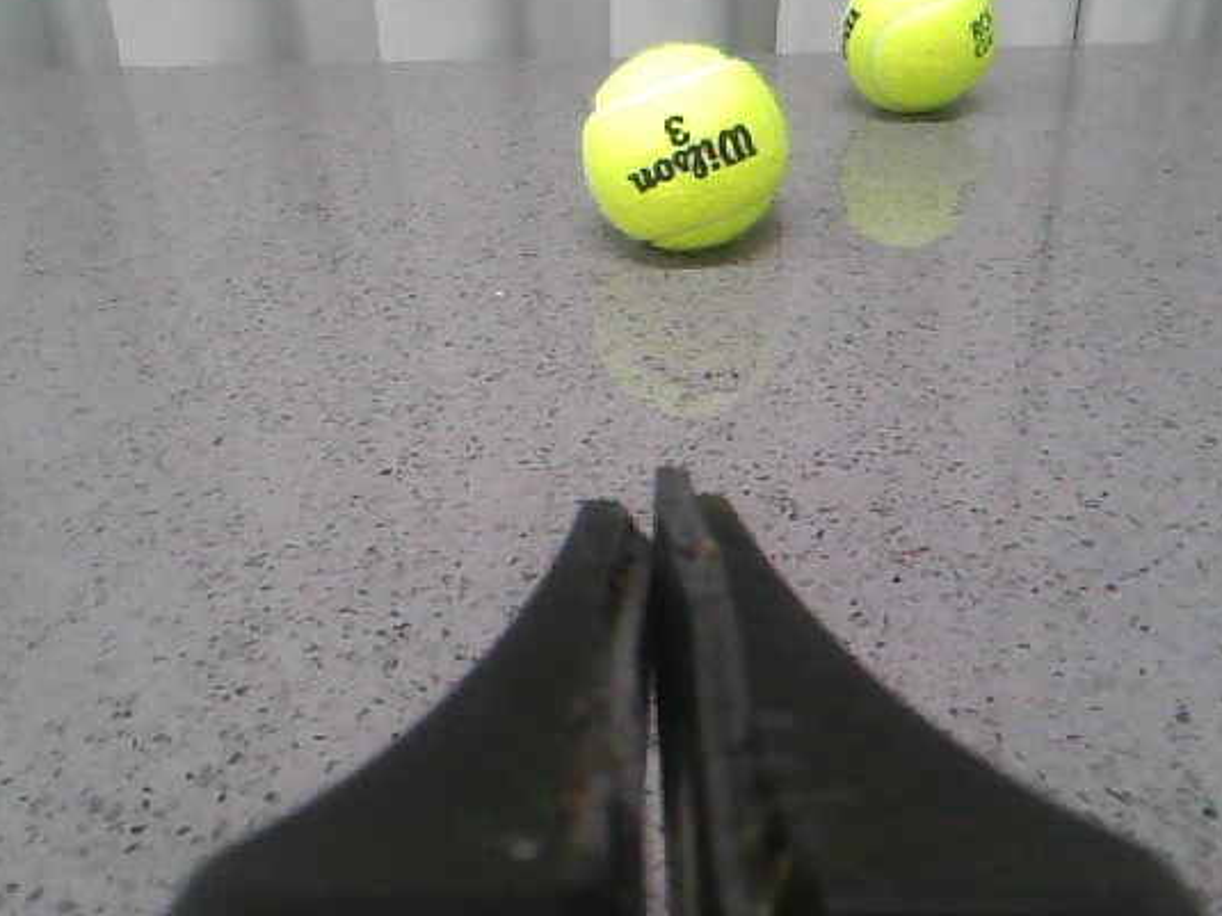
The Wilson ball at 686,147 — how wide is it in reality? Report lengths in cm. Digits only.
6.9
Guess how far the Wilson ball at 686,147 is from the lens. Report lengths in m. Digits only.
0.359
